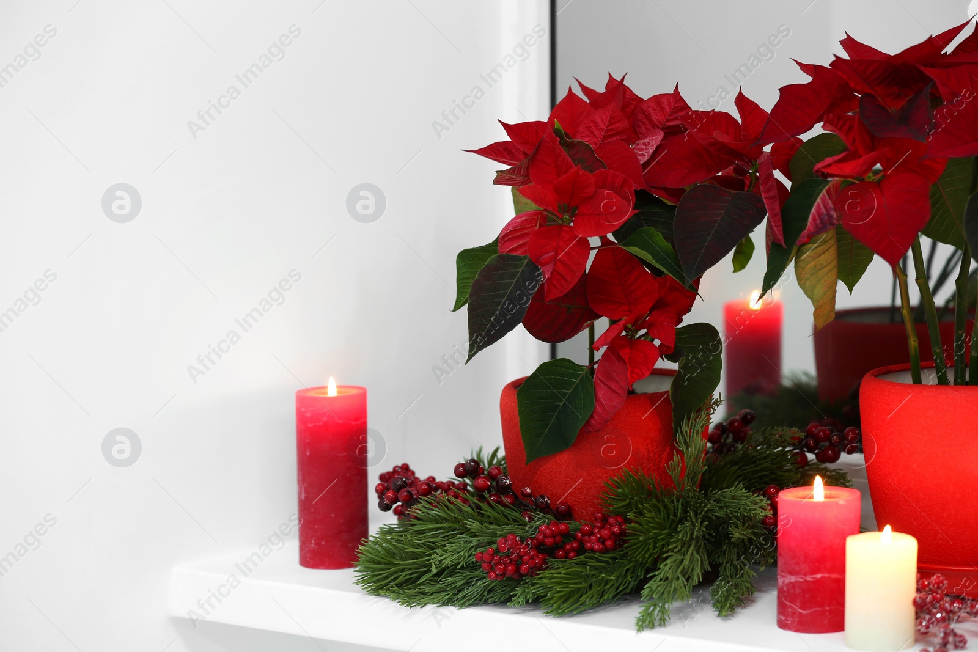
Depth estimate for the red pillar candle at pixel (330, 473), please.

approximately 1.086 meters

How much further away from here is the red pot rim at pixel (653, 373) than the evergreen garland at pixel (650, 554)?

approximately 0.145 meters

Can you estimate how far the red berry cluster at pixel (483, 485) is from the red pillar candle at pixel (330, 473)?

approximately 0.131 meters

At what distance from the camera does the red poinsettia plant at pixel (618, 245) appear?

approximately 0.984 meters

